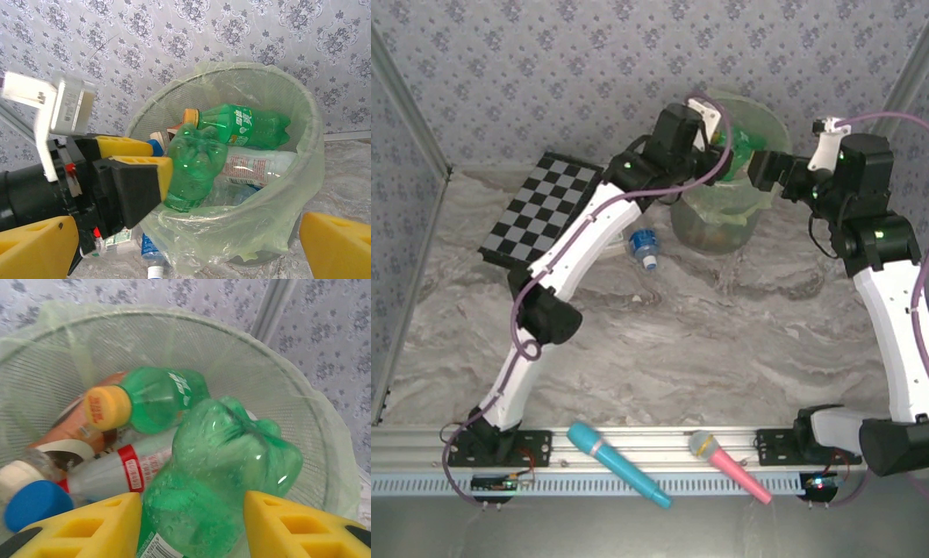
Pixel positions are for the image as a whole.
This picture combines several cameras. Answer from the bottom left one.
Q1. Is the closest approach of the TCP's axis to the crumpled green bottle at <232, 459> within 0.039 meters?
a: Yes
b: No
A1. a: Yes

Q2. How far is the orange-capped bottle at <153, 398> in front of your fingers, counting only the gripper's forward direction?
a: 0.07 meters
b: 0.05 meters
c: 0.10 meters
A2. c: 0.10 meters

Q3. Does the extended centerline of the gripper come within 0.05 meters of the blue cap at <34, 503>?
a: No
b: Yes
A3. a: No

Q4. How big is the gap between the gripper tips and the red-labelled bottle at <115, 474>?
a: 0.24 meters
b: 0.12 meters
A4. b: 0.12 meters

